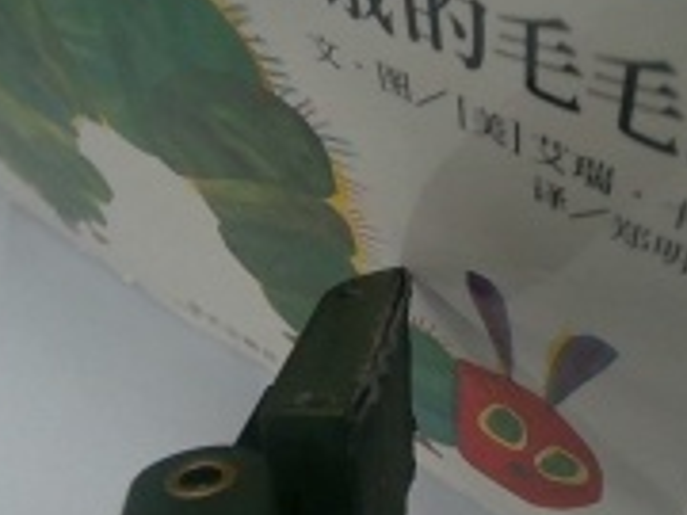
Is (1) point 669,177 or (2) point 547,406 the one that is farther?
(2) point 547,406

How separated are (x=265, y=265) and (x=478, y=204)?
0.063 metres

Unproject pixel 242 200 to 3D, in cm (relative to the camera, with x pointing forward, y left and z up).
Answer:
(11.8, 1.3, 0.8)

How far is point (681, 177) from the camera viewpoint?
0.197 ft

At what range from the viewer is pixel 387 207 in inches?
3.53

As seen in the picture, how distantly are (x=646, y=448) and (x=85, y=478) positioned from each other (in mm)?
128

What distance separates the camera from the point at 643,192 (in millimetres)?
64

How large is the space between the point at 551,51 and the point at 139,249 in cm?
13.8

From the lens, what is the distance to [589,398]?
0.089 meters

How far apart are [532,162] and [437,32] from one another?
0.013m

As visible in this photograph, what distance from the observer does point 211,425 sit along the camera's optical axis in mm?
182

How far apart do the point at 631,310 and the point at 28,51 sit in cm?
10.0

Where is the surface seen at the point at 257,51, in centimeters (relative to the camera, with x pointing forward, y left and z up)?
(8.6, 0.8, 2.0)

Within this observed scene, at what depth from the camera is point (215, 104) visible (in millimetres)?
99

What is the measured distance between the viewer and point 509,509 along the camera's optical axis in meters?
0.151

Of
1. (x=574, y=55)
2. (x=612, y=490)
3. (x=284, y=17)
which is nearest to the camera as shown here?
(x=574, y=55)

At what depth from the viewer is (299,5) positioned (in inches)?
3.02

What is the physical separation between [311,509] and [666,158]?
0.137 ft

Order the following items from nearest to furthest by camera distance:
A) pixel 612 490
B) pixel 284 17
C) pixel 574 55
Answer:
pixel 574 55
pixel 284 17
pixel 612 490

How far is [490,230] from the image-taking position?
0.264ft

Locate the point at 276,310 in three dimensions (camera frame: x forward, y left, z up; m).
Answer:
(0.153, 0.011, -0.010)

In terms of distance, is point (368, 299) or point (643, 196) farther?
point (368, 299)

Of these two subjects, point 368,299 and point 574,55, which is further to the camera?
point 368,299
